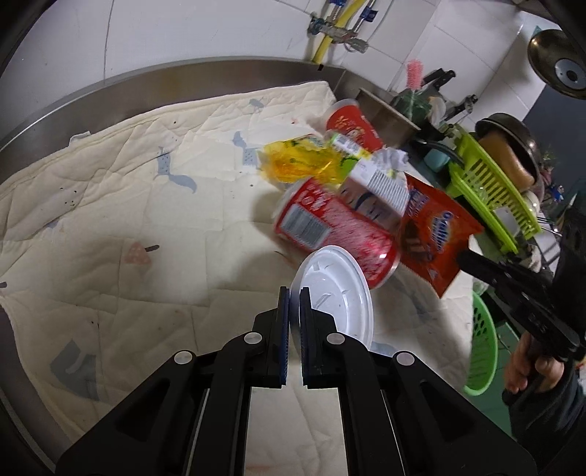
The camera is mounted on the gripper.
(1) I need the actual distance from the spot at (x=426, y=284) to the point near (x=334, y=293), not the on-screen one. Answer in cm.
Solution: 18.8
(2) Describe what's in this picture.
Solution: A black gripper hangs over a pale quilted cloth in a metal-rimmed basin, with a red can, snack-like packets and other packaging piled up, and green baskets, pans and a second gripper off to the right.
(3) Checking: how far is the spot at (x=426, y=284) from my camera right now? Answer in cm.
Solution: 26.6
(4) Could you estimate how far the point near (x=334, y=293) is from the camera? Answer in cm.
Solution: 15.8
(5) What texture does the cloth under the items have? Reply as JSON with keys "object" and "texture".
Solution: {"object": "cloth", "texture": "quilted"}
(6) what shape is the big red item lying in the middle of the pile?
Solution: Cylindrical, like a can
(7) distance from the spot at (x=262, y=319) to the spot at (x=240, y=229)? Answer in cm.
Solution: 13.3
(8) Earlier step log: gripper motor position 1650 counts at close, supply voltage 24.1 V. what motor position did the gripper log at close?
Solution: 1650 counts
